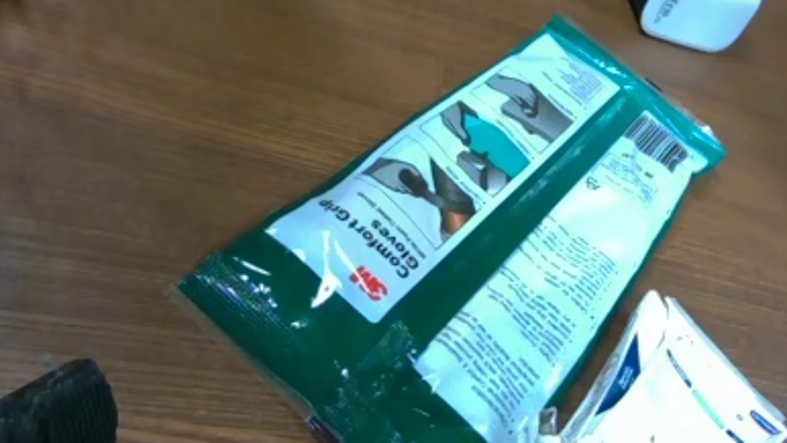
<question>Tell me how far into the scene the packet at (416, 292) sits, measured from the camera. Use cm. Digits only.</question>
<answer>26.9</answer>
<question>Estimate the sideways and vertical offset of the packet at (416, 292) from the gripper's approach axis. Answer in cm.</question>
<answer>left by 1.5, then down by 9.4</answer>
